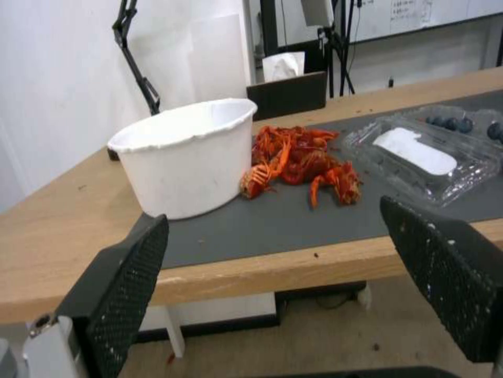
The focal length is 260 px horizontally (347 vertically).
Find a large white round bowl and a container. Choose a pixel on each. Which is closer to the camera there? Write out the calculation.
Large white round bowl: at (186, 154), depth ≈ 31.7 cm
Container: at (461, 122), depth ≈ 41.6 cm
Compare the depths: 31.7 < 41.6
Closer to the camera: large white round bowl
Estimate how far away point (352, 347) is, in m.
1.043
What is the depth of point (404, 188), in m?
0.323
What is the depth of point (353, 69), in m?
2.816
